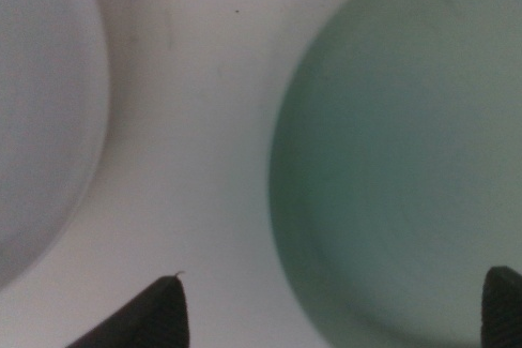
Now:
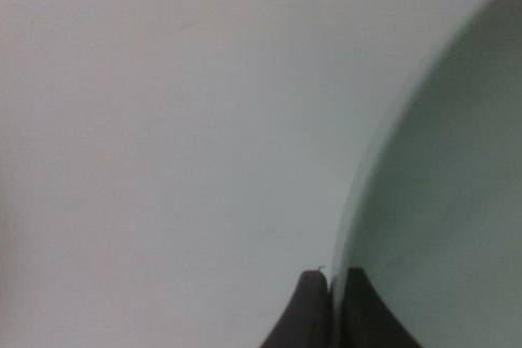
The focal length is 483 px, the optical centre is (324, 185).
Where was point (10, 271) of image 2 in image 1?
[160, 77]
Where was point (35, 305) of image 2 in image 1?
[184, 124]
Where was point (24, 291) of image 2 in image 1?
[173, 105]
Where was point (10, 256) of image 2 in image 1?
[163, 59]
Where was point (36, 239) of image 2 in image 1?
[196, 43]
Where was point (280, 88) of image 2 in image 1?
out of view
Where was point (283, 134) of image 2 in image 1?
out of view
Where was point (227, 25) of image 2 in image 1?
out of view
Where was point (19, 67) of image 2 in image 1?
out of view
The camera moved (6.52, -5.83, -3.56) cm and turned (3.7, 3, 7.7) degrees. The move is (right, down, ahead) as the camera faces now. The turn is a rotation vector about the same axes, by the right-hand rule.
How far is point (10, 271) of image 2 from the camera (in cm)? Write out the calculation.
Match in image 1: (160, 77)
Lens distortion: small
Without the rotation = (160, 77) rotated by (-3.7, -3, -7.7) degrees = (122, 132)
Shift in y = 132 - 271 = -139 px
Pixels from centre = 132 - 185 = -53 px
Depth = (focal length · move down - pixels from centre · move ahead) / shift = (483 · (-5.83) - (-53) · (-3.56)) / (-139) = (-2815.89 - 188.68) / (-139) = -3004.57 / (-139) = 21.6 cm
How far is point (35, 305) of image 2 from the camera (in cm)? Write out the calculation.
Match in image 1: (184, 124)
Lens distortion: small
Without the rotation = (184, 124) rotated by (-3.7, -3, -7.7) degrees = (152, 176)
Shift in y = 176 - 305 = -129 px
Pixels from centre = 176 - 185 = -9 px
Depth = (focal length · move down - pixels from centre · move ahead) / shift = (483 · (-5.83) - (-9) · (-3.56)) / (-129) = (-2815.89 - 32.04) / (-129) = -2847.93 / (-129) = 22.1 cm
